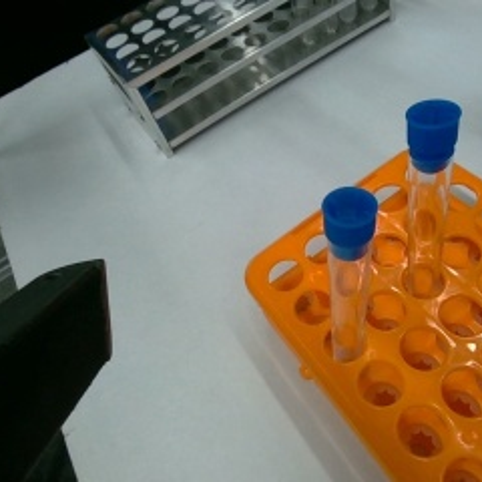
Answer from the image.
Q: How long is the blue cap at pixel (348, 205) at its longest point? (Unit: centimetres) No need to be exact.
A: 2 cm
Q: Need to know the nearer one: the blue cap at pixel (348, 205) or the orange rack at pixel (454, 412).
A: The blue cap
